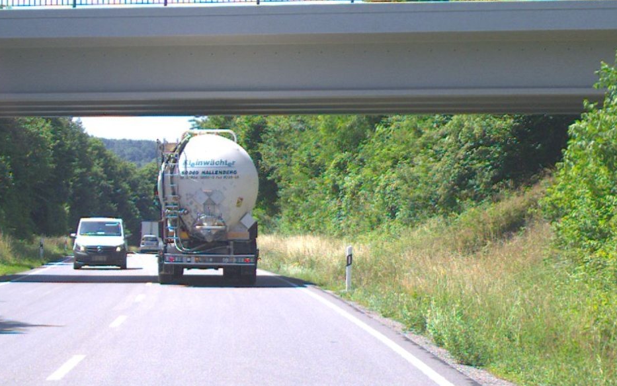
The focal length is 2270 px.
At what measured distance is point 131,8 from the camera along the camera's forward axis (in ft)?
199

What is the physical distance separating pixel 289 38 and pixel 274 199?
6475 millimetres

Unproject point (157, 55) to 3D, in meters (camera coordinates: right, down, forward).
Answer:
(-4.11, -3.70, 61.85)

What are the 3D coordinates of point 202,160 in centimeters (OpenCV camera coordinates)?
(-261, -79, 5545)

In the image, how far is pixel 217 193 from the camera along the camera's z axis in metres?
55.2

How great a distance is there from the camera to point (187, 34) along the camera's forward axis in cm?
6102

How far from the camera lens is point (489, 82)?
60025 mm

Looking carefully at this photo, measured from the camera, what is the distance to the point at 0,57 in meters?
62.8

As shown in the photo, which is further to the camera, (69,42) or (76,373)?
(69,42)

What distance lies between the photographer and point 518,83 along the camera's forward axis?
59.7 meters

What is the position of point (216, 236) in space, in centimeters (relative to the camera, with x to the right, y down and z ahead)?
(-236, 112, 5811)

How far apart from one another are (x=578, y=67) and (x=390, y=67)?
5009mm

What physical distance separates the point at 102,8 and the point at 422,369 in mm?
38541

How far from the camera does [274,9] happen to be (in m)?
59.8

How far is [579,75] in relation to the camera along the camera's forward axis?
5956 centimetres

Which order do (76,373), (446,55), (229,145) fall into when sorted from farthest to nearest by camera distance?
1. (446,55)
2. (229,145)
3. (76,373)

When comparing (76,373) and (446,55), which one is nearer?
(76,373)

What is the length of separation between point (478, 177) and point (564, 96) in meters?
13.2

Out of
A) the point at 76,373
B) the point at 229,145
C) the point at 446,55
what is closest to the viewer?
the point at 76,373

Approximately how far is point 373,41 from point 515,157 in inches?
511

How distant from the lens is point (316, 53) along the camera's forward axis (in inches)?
2401

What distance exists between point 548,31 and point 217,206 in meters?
10.4
